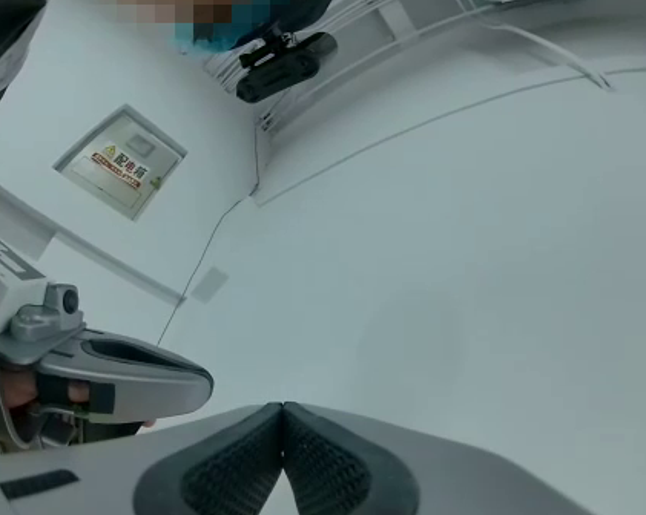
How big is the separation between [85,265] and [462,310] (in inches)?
49.85

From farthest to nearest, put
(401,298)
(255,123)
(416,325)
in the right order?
1. (255,123)
2. (401,298)
3. (416,325)

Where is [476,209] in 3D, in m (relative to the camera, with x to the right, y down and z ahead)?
(0.372, -0.121, 0.527)

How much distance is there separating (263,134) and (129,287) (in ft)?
5.062

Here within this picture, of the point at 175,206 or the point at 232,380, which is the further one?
the point at 175,206

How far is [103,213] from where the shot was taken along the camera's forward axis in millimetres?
740

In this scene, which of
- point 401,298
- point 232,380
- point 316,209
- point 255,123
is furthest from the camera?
point 255,123

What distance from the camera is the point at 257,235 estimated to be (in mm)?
1125

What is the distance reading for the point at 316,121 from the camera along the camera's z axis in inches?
61.74

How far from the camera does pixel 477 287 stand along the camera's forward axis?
0.430 meters

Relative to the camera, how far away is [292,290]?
73.9 centimetres

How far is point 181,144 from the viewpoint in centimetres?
114.5

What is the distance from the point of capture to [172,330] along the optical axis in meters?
0.905

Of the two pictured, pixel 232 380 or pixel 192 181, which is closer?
pixel 232 380

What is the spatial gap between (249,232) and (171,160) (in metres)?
0.620

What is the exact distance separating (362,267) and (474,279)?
277 millimetres

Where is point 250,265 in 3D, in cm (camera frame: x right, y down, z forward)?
(-31.6, 3.4, 98.7)

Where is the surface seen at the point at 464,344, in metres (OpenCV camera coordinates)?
(0.264, 0.151, 0.386)

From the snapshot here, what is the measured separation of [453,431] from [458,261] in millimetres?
335

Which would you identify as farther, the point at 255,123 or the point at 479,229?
the point at 255,123

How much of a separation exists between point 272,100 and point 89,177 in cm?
141.0

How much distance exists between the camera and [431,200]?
0.623 m

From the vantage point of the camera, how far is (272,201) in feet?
4.101
